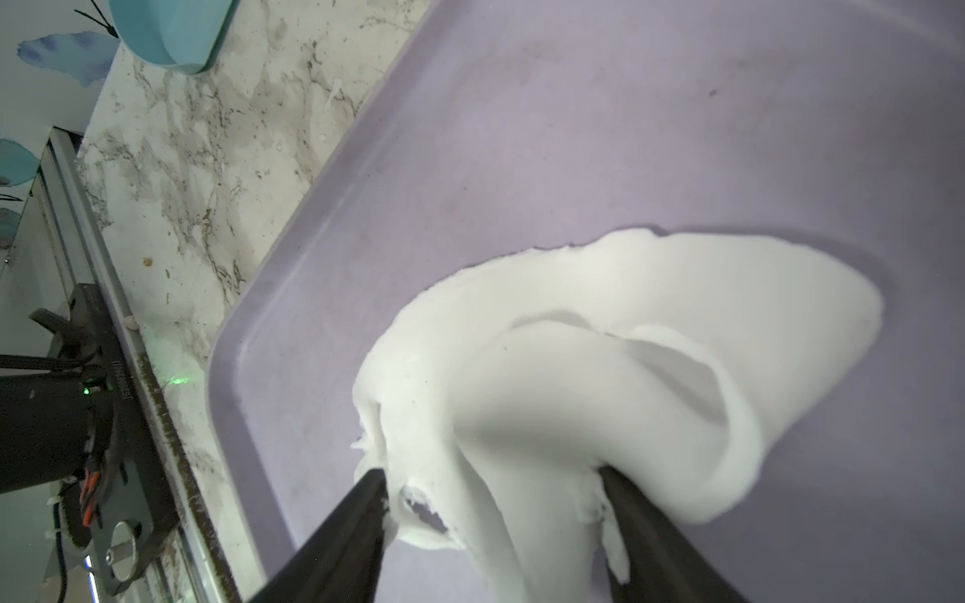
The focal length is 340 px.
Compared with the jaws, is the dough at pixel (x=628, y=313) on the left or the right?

Right.

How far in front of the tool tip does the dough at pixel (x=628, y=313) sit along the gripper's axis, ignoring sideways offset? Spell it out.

Two centimetres.

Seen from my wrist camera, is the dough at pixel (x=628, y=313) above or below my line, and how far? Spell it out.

Up by four centimetres.

